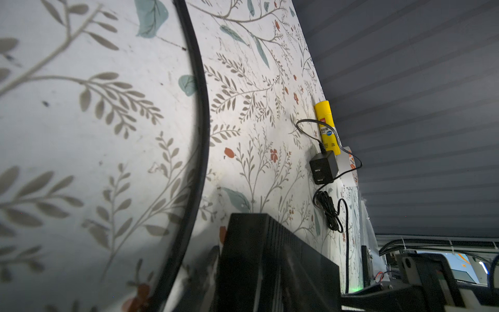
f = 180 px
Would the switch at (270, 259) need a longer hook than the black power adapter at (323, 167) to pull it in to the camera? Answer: no
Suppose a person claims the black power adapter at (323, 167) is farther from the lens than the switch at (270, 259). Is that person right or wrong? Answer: right
